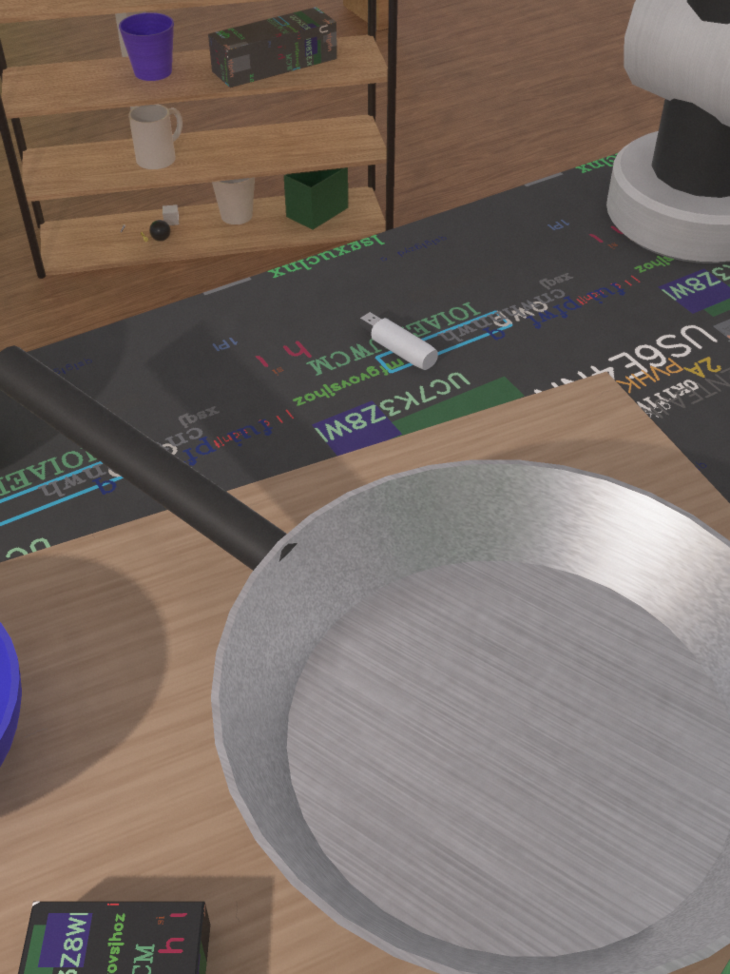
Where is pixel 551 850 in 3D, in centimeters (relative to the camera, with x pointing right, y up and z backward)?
(7.2, -14.0, -42.7)

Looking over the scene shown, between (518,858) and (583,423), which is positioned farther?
(583,423)

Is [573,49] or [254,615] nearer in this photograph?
[254,615]

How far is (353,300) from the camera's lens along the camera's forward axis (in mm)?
679

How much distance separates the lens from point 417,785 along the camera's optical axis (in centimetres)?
44.6

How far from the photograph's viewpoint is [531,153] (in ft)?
7.746

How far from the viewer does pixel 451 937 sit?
40.4cm

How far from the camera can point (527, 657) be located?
19.26 inches

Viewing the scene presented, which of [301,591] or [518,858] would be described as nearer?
[518,858]

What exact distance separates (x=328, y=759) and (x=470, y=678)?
0.072 m

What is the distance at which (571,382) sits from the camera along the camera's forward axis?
2.046ft

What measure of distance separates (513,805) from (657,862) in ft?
0.189

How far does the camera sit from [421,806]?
44.0 cm

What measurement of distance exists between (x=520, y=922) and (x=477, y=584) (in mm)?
159

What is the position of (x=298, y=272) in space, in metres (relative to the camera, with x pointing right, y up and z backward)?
(-0.042, 0.135, -0.699)

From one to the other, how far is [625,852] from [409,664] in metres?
0.119

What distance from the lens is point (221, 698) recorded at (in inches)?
16.89
